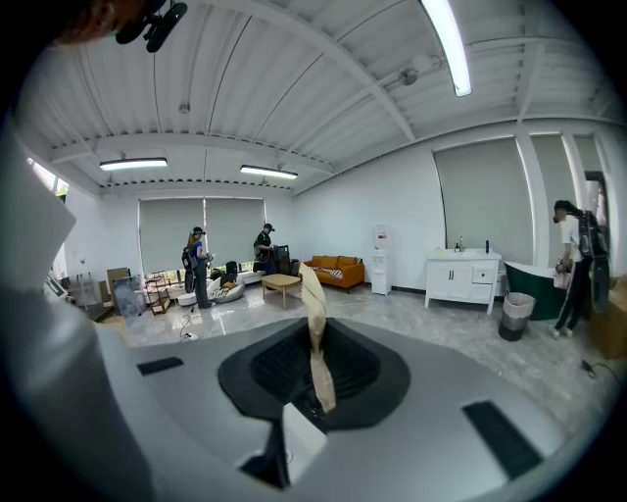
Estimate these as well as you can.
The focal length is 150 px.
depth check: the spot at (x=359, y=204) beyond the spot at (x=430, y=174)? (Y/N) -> Y
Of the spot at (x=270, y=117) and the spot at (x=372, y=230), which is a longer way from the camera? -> spot at (x=372, y=230)
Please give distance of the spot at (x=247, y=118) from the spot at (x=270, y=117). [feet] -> 1.1
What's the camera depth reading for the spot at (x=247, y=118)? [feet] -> 4.9
